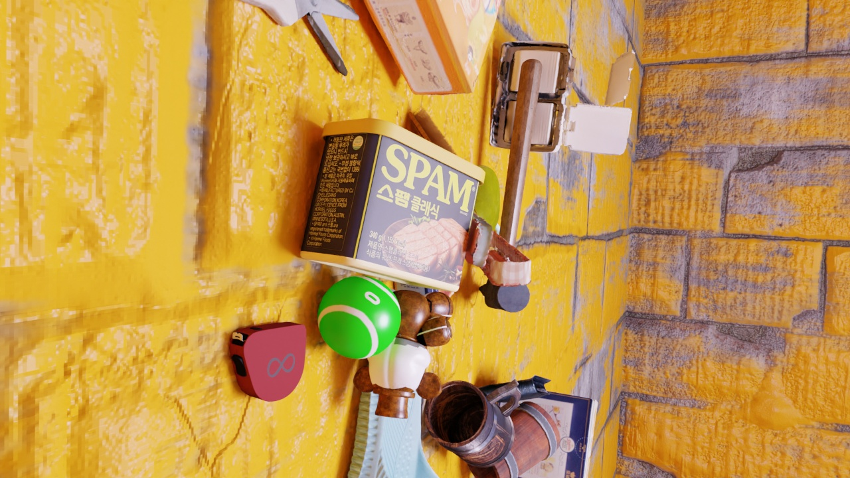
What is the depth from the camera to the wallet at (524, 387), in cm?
86.4
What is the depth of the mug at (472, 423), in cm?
71.4
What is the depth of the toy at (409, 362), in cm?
52.6
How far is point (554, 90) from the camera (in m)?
0.779
